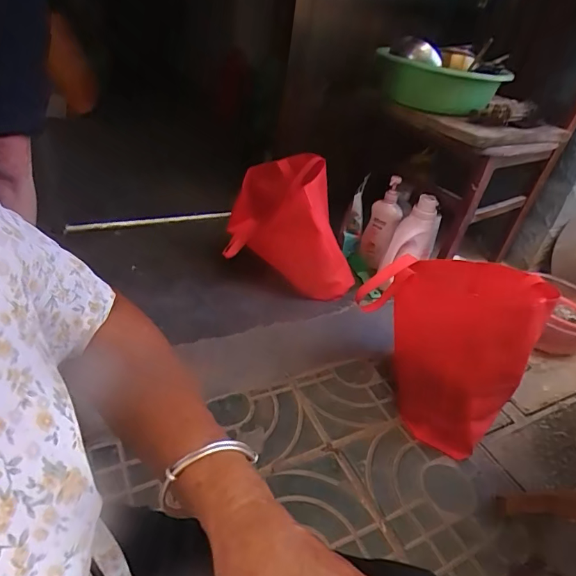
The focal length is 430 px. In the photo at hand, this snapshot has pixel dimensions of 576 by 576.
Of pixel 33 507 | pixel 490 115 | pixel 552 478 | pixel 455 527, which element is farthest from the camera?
pixel 490 115

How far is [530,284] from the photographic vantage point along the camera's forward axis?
81.4cm

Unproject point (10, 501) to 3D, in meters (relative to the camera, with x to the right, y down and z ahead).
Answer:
(-0.115, 0.088, 0.178)

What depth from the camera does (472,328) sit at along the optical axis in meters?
0.80

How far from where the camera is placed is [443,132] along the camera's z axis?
97.0 centimetres

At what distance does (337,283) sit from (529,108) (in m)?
0.62

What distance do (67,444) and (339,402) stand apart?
77.3 cm

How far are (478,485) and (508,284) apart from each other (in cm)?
37.7

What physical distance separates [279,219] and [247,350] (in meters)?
0.33

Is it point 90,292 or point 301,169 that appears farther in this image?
point 301,169

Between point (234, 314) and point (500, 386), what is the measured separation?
0.57 metres

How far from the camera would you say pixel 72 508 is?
191mm

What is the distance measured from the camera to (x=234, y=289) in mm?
1020

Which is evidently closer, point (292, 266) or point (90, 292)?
point (90, 292)

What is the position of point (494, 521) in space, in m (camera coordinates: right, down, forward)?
(0.358, 0.403, 0.746)

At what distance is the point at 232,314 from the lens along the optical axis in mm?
1009

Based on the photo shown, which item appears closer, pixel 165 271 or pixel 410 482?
pixel 410 482

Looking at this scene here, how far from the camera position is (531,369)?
3.609 ft

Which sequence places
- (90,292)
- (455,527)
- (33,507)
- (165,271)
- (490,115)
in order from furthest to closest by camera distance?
1. (165,271)
2. (490,115)
3. (455,527)
4. (90,292)
5. (33,507)

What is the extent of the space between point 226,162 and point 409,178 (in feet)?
2.28

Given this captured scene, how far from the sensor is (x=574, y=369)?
3.646ft

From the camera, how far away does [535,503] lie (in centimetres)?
76.0

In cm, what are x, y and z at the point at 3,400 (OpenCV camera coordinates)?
(-12.3, 4.8, 18.6)
